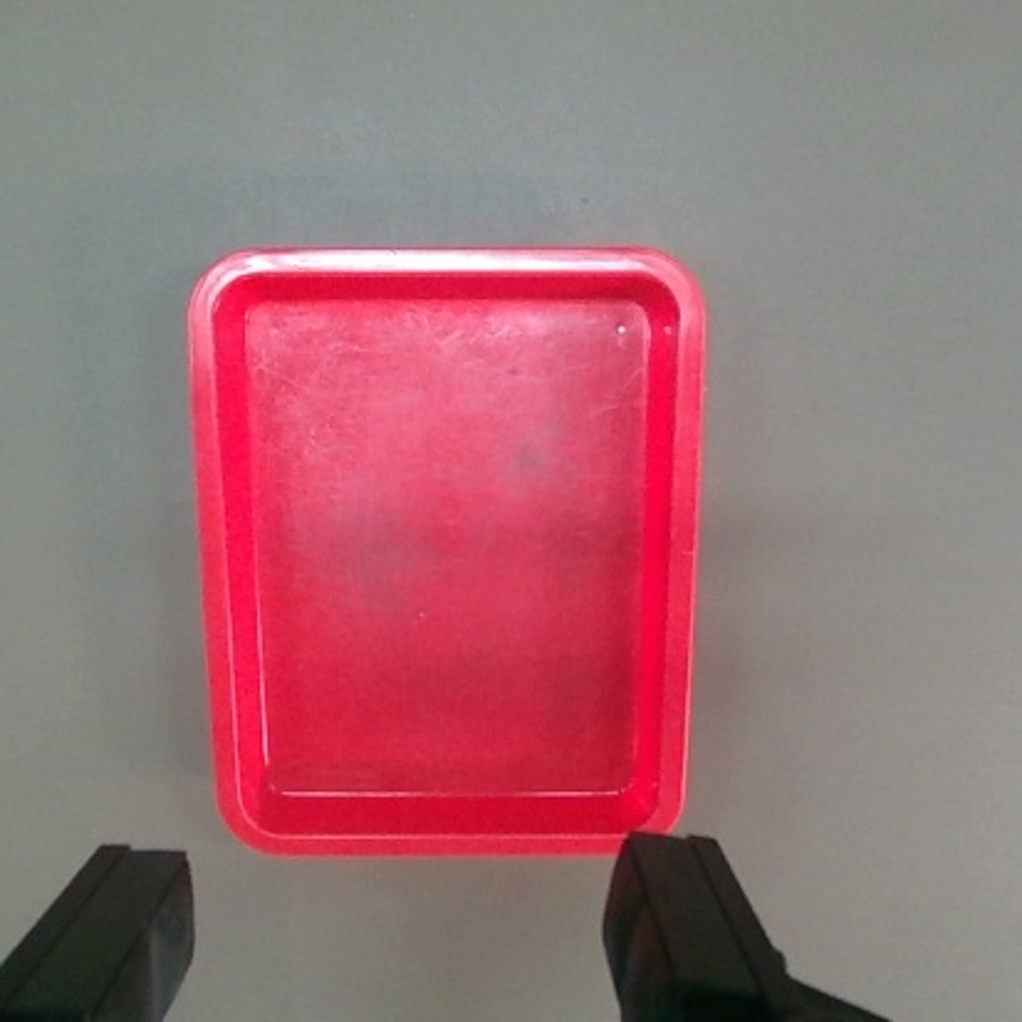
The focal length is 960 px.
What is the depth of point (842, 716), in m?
0.561
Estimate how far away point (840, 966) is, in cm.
59.6
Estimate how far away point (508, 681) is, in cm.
55.5
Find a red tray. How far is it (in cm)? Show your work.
Pixel: (449, 439)
Edges: (447, 251), (447, 852)
Span in pixels = 852 - 251 = 601 px
Physical span ≈ 33.0 cm
Depth = focal length · physical span / span in pixels = 960 · 33.0 / 601 = 52.7 cm
